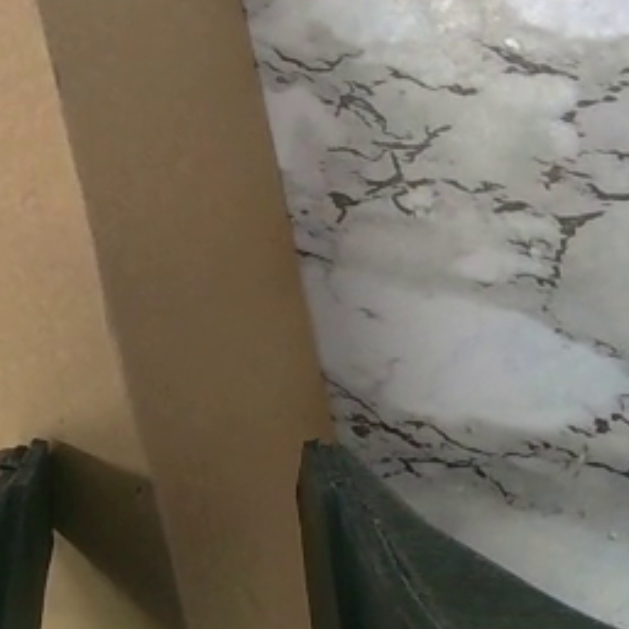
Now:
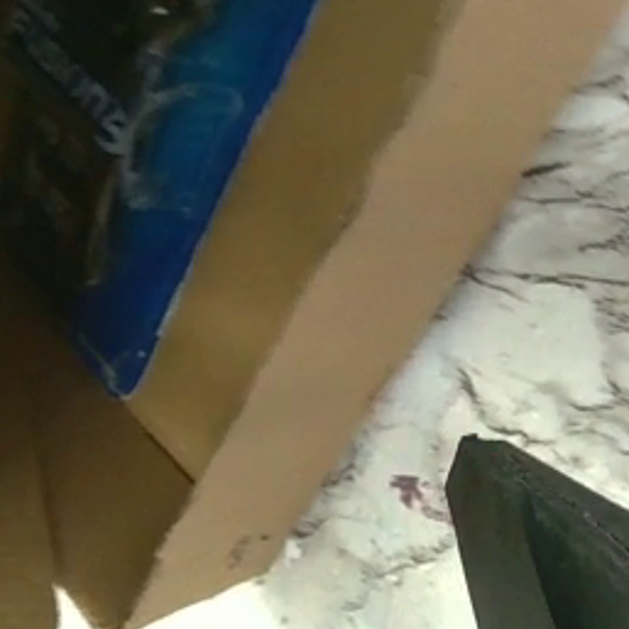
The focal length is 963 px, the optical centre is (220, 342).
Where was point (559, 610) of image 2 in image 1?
on the gripper
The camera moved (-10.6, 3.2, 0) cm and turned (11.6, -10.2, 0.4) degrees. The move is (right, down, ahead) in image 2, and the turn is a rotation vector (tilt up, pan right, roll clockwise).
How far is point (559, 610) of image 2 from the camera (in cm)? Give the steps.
Same point in image 1: it moves with the camera, so can't triangulate
Estimated depth ≈ 10.5 cm
